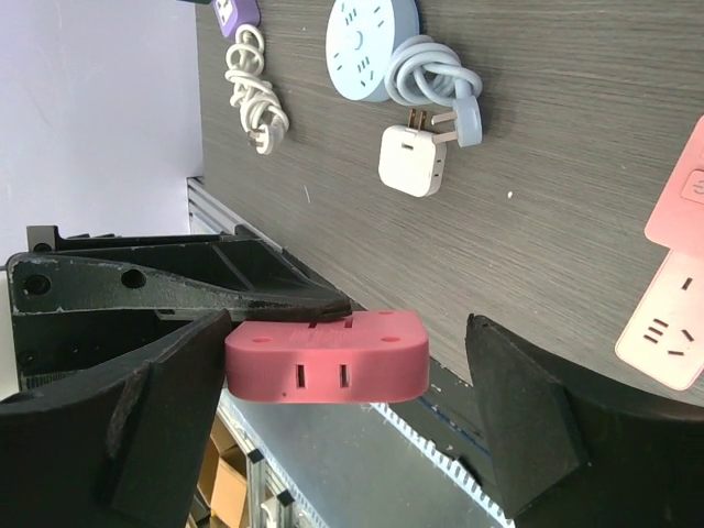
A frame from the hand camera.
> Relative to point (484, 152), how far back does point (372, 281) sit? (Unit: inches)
My estimate is 5.8 in.
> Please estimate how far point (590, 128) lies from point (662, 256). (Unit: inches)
Somewhere around 3.7 in.
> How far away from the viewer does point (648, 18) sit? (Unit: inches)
The camera is 9.7 in from point (648, 18).
